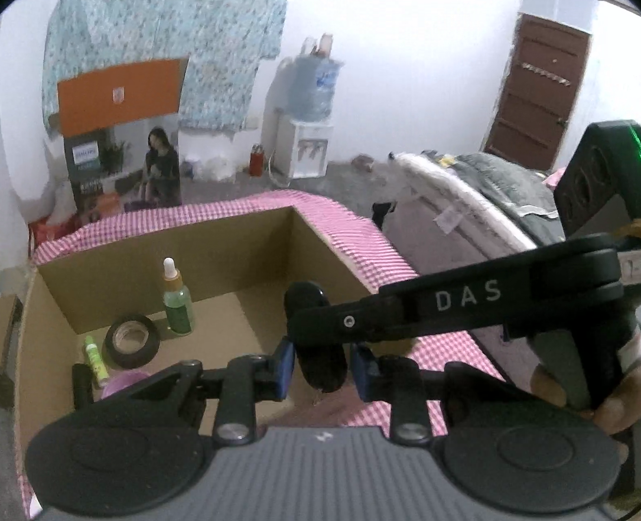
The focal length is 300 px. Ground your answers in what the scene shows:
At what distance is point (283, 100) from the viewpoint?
168.1cm

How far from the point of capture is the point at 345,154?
2.139 m

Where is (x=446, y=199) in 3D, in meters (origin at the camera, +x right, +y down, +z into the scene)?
(0.299, -0.146, 0.671)

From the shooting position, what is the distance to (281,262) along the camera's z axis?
39.7 cm

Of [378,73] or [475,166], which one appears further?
[378,73]

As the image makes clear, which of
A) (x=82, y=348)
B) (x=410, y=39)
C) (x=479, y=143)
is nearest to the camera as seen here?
(x=82, y=348)

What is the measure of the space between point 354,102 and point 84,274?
6.682 feet

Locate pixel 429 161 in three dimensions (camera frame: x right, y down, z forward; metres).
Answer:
(0.304, -0.278, 0.780)

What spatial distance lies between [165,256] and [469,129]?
9.998ft

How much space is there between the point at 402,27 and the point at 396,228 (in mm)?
1756

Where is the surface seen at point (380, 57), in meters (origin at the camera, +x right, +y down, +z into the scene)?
(0.405, -1.406, 1.725)

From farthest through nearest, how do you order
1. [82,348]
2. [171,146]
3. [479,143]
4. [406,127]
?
[479,143] > [406,127] > [171,146] > [82,348]

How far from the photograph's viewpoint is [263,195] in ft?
2.007

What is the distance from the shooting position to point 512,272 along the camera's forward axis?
0.068 meters

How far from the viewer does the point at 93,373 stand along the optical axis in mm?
244

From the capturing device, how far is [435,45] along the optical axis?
1794 mm

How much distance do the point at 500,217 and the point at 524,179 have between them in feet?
1.355

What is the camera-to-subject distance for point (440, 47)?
1.819 metres

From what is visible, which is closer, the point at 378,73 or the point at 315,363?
the point at 315,363

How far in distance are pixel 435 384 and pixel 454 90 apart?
2.794 metres

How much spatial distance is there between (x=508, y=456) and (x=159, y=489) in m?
0.068

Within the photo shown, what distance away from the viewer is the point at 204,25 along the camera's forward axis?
118.0 centimetres

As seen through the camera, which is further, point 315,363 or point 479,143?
point 479,143
